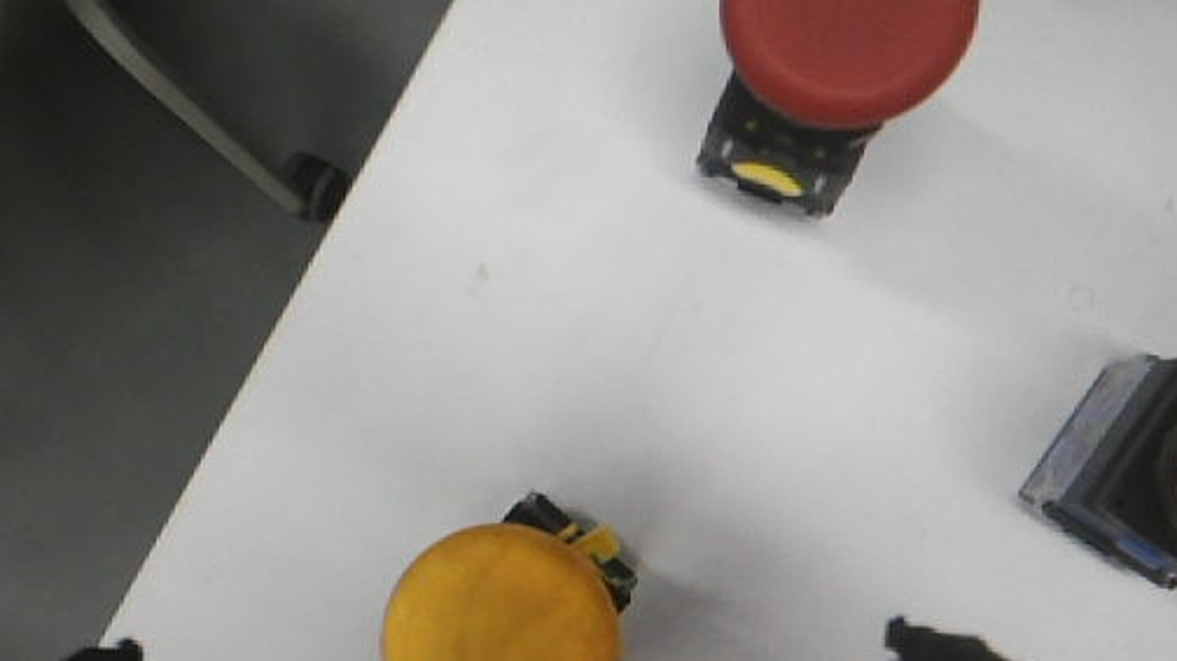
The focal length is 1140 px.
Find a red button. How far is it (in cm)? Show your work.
Pixel: (841, 31)
Endpoints: (725, 36), (970, 36)
Size in the image = 970 - 725 = 245 px
Real size ≈ 3.6 cm
Distance from the camera = focal length · real size / size in the image = 1140 · 3.6 / 245 = 16.8 cm
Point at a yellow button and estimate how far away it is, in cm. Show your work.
Pixel: (503, 627)
Endpoints: (384, 644), (620, 644)
Size in the image = 620 - 384 = 236 px
Real size ≈ 3.7 cm
Distance from the camera = focal length · real size / size in the image = 1140 · 3.7 / 236 = 17.9 cm
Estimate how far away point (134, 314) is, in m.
1.042
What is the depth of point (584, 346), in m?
0.252
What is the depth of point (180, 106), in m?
0.758
